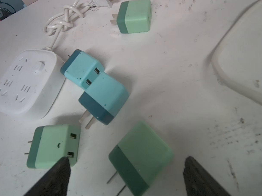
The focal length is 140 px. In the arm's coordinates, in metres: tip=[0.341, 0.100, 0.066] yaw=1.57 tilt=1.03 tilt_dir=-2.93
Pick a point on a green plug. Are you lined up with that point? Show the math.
Green plug: at (141, 160)
Going straight down, the gripper lands at: (138, 164)
Offset right in the picture ≈ 0.002 m
Offset up in the picture ≈ 0.003 m
Picture right, in the arm's axes = (cos(yaw), sin(yaw)) = (cos(1.57), sin(1.57)) = (0.001, 1.000)
Picture up, in the arm's axes = (-sin(yaw), cos(yaw)) = (-1.000, 0.001)
Move = offset right × picture right + offset up × picture up = 0.002 × (0.001, 1.000) + 0.003 × (-1.000, 0.001) = (-0.003, 0.002) m
Target = tip + move = (0.341, 0.100) + (-0.003, 0.002) = (0.338, 0.102) m
Length of the move = √((-0.003)² + 0.002²) = 0.004 m
Lined up (within 0.02 m)? 0.004 < 0.02, so yes
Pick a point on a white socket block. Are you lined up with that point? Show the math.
White socket block: at (24, 82)
Going straight down, the gripper lands at: (138, 164)
Offset right in the picture ≈ -0.157 m
Offset up in the picture ≈ 0.098 m
Picture right, in the arm's axes = (cos(yaw), sin(yaw)) = (cos(1.57), sin(1.57)) = (0.001, 1.000)
Picture up, in the arm's axes = (-sin(yaw), cos(yaw)) = (-1.000, 0.001)
Move = offset right × picture right + offset up × picture up = -0.157 × (0.001, 1.000) + 0.098 × (-1.000, 0.001) = (-0.098, -0.157) m
Target = tip + move = (0.341, 0.100) + (-0.098, -0.157) = (0.243, -0.057) m
Length of the move = √((-0.098)² + (-0.157)²) = 0.185 m
Lined up (within 0.02 m)? 0.185 ≥ 0.02, so no
